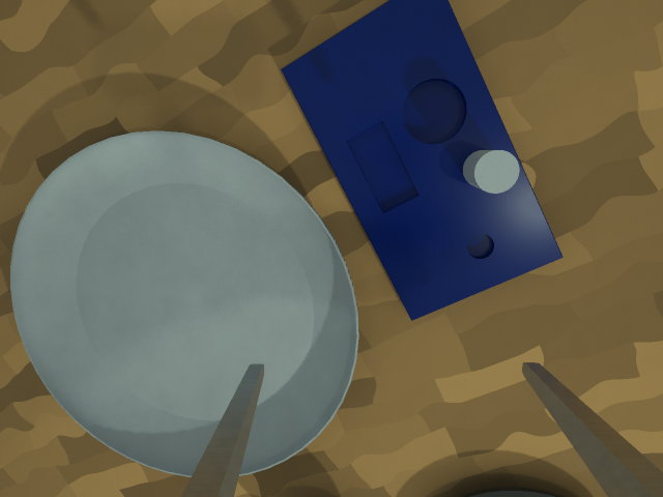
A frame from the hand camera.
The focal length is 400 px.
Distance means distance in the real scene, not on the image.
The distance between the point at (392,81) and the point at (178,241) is 15 cm.
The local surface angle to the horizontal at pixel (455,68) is 0 degrees.
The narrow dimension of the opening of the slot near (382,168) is 2 cm.
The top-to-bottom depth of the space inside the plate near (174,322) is 2 cm.
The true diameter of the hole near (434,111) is 3 cm.
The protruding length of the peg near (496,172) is 3 cm.
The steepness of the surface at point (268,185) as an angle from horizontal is 28 degrees.
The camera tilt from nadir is 16 degrees.
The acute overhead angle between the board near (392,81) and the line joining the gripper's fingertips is 62 degrees.
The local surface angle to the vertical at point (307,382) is 73 degrees.
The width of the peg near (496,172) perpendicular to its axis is 2 cm.
